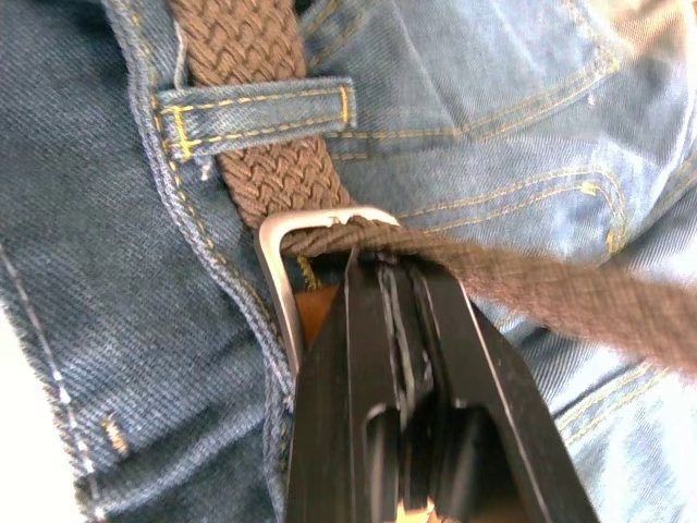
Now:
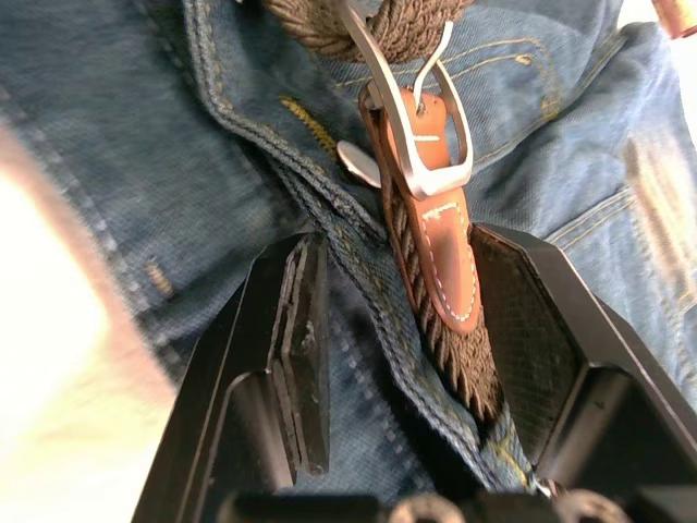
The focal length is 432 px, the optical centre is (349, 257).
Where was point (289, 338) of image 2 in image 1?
on the gripper
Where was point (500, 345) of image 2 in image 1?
on the gripper
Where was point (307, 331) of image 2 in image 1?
on the gripper
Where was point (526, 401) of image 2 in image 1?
on the gripper
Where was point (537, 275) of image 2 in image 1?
on the gripper
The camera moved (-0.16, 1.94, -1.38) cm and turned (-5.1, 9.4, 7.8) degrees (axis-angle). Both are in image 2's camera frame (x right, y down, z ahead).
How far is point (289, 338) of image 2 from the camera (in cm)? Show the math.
Same point in image 1: it moves with the camera, so can't triangulate
Estimated depth ≈ 6.5 cm
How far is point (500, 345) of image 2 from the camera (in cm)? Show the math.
Same point in image 1: it moves with the camera, so can't triangulate
Estimated depth ≈ 8.8 cm
